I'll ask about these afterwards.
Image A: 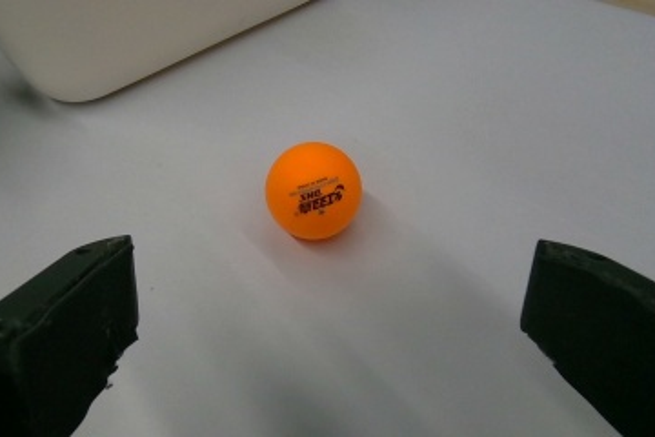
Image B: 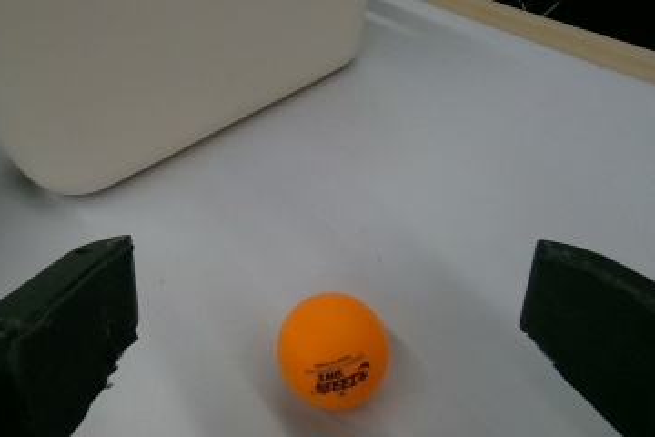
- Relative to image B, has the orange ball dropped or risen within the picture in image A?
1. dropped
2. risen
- 2
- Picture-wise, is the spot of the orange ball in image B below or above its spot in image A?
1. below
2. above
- 1
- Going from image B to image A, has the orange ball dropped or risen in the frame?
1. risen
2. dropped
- 1
